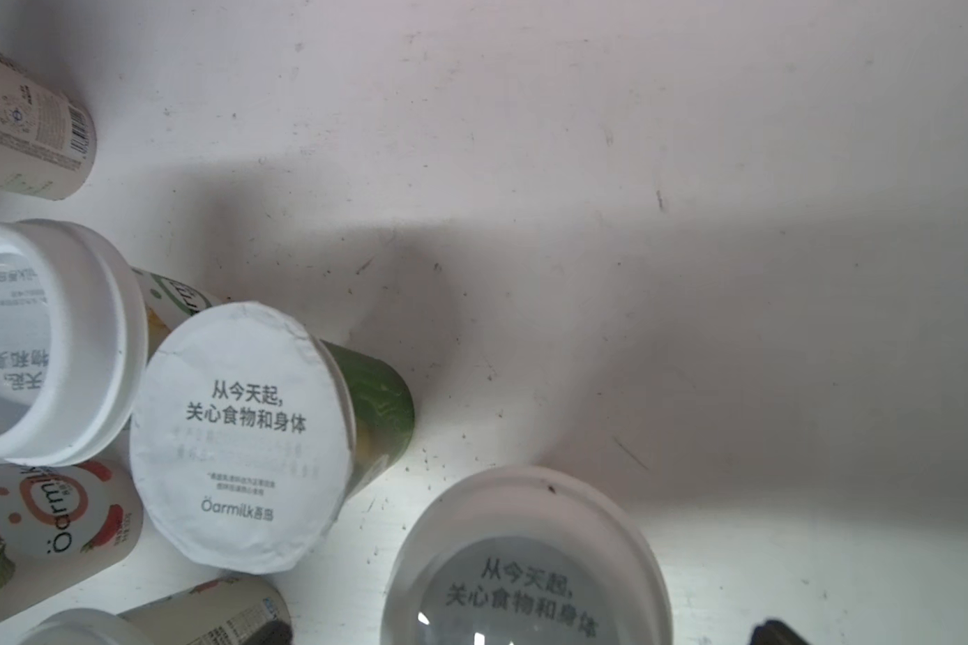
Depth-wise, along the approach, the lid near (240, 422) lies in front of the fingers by 0.048m.
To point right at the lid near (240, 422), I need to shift 0.078m to the left and 0.019m up.
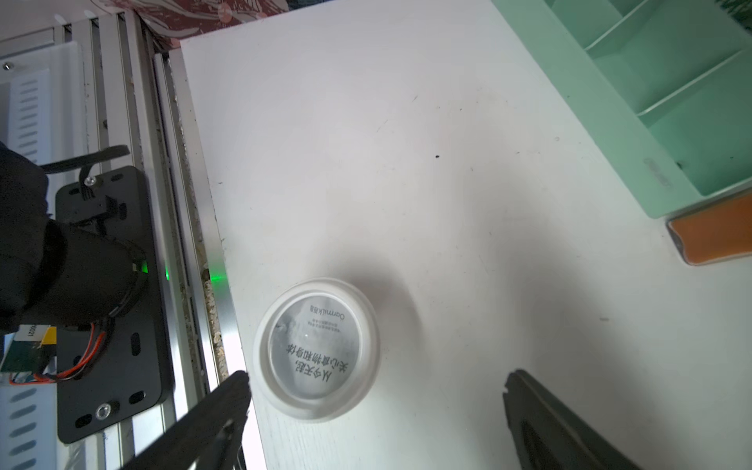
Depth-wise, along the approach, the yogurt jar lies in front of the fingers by 0.033m.
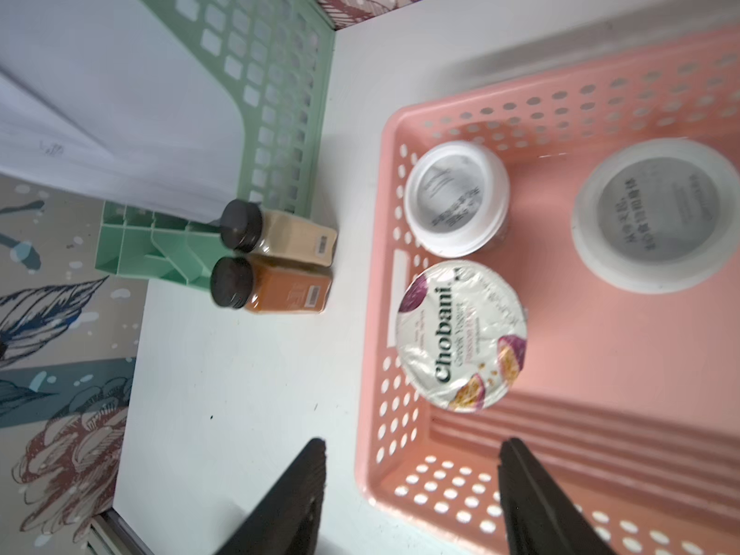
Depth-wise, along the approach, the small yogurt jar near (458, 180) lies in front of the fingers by 0.145m.
